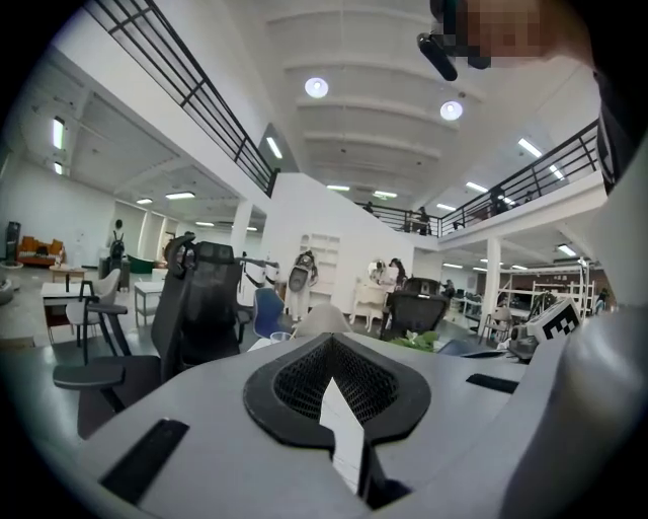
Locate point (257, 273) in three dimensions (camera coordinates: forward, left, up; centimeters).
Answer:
(258.7, 125.4, -24.9)

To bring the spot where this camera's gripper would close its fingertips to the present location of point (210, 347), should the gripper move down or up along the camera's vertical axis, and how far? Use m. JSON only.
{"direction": "down", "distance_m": 0.539}

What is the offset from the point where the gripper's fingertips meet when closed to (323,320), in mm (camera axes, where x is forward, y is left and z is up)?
(1142, 47, -471)

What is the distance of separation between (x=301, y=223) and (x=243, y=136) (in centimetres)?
242.1

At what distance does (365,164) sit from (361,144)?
1.09 m

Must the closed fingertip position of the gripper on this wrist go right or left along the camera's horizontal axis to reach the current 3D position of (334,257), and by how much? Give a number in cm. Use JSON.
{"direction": "right", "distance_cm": 14.6}

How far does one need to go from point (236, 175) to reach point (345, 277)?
314.1 cm

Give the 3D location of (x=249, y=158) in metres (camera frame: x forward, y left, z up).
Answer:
(2.910, 1.789, 2.298)

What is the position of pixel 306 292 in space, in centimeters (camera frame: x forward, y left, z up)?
(297.8, 43.0, -65.8)

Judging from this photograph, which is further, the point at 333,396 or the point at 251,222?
the point at 251,222

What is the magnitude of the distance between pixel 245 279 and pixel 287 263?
1233 millimetres

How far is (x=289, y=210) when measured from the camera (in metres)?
3.81

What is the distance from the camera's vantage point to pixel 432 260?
234.52 inches

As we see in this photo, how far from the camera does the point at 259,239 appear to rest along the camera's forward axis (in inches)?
228.08

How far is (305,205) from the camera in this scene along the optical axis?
12.448 ft

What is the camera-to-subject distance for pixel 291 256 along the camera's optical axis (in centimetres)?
359.6

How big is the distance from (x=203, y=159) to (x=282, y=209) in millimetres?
2282

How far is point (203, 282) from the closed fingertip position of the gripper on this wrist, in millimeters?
1400

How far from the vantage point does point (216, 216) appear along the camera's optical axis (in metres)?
4.89

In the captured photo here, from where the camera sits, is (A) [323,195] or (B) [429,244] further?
(B) [429,244]

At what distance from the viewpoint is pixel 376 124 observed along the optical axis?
406.0 cm

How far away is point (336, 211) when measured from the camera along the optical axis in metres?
3.74

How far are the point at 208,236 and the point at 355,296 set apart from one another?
21.164 feet

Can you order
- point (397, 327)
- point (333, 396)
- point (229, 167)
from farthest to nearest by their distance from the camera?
1. point (229, 167)
2. point (397, 327)
3. point (333, 396)

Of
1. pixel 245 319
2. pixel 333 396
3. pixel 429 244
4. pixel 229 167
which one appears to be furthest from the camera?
pixel 429 244

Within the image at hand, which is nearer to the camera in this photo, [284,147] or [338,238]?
[338,238]

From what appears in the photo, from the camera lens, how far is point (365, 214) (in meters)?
3.75
